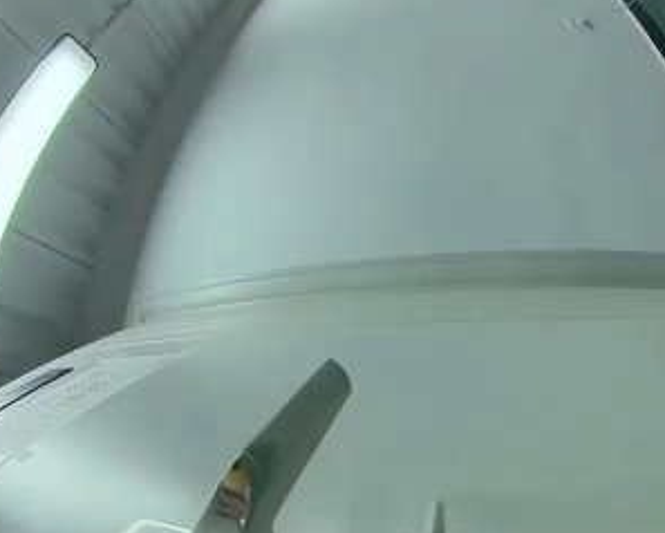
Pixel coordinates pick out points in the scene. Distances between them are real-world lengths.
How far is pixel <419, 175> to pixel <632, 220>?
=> about 65.7 cm
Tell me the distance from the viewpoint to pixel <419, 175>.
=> about 106.0 cm
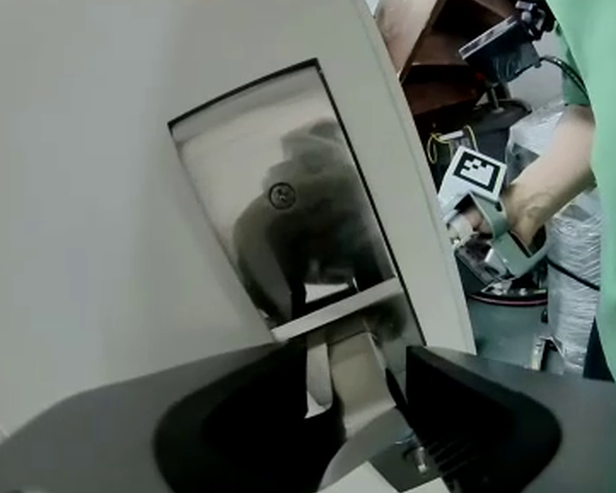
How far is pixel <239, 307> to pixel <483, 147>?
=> about 117.3 cm
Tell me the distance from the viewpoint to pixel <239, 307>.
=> about 10.2 cm
